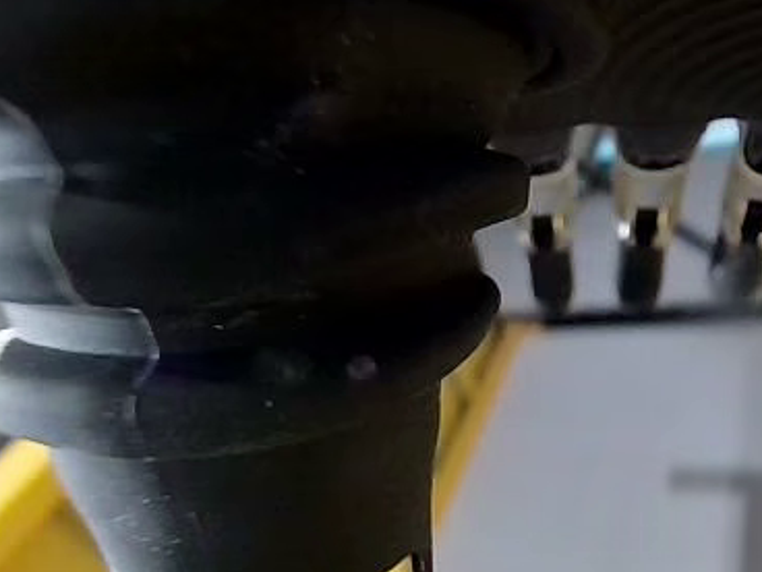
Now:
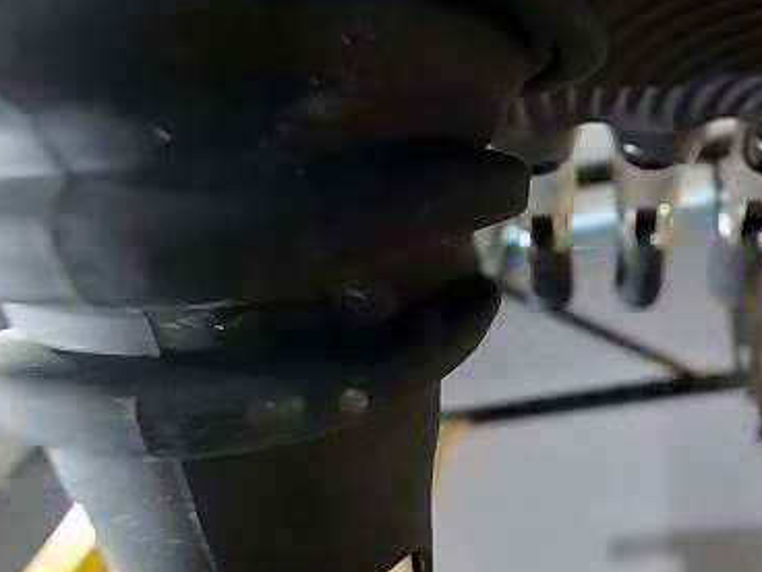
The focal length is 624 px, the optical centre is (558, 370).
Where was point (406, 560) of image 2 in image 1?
on the gripper
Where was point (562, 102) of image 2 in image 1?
on the gripper
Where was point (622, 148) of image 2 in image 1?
on the gripper
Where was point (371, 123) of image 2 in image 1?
on the gripper
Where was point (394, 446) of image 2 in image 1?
on the gripper
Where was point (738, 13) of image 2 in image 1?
on the gripper
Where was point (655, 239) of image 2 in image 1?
on the gripper
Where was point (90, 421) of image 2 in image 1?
on the gripper
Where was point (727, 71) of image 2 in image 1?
on the gripper
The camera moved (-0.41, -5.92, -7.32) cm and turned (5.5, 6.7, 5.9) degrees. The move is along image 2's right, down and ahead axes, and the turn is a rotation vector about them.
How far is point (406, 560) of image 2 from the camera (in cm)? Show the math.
Match in image 1: it moves with the camera, so can't triangulate
Depth by eye ≈ 6.9 cm
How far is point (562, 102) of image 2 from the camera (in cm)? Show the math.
Match in image 1: it moves with the camera, so can't triangulate
Depth by eye ≈ 9.2 cm
